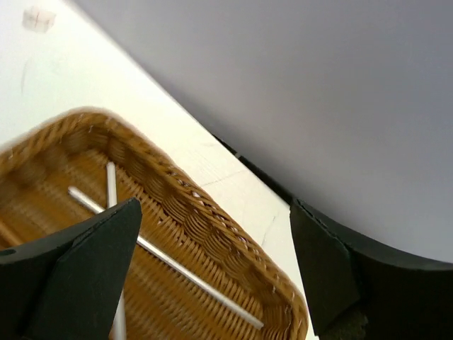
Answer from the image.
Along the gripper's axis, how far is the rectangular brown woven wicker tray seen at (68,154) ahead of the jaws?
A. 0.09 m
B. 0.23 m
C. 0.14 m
A
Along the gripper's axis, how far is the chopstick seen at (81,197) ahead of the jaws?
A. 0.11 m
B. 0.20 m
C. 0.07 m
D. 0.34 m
C
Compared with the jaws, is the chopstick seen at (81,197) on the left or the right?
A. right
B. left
B
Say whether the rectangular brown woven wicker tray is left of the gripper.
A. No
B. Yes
B
